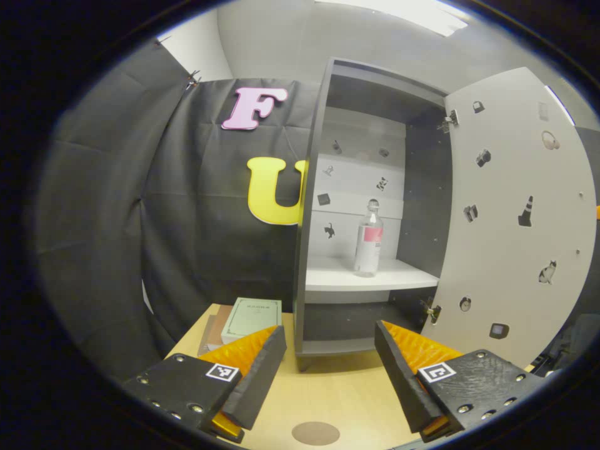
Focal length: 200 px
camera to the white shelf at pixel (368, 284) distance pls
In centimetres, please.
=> 41.2
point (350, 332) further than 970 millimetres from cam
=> No.
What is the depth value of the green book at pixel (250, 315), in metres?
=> 0.601
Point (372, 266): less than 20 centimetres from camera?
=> No.
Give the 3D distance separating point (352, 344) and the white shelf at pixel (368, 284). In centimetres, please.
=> 21.2
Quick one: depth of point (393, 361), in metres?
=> 0.080
